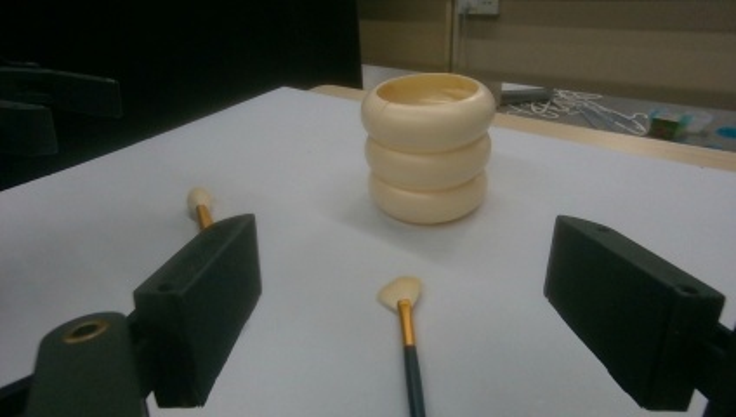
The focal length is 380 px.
Prompt: Estimate the true distance between pixel (533, 204) and pixel (707, 237). (in centimetres) Format: JSON
Response: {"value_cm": 11.7}

Prompt: Pixel (587, 332) — depth, in centimetres? Format: JSON
Response: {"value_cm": 8.2}

Prompt: Would you say pixel (533, 204) or pixel (407, 336) is farther from the camera? Format: JSON
Response: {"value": "pixel (533, 204)"}

Prompt: Along the viewing direction, how far away is pixel (707, 237), in centimetres? Format: JSON
Response: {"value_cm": 26.8}

Prompt: Need depth of pixel (709, 247) from the camera. (in centimetres) Format: JSON
Response: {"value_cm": 25.9}

Prompt: Who's closer to the camera, pixel (354, 202) or pixel (365, 303)? Format: JSON
Response: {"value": "pixel (365, 303)"}

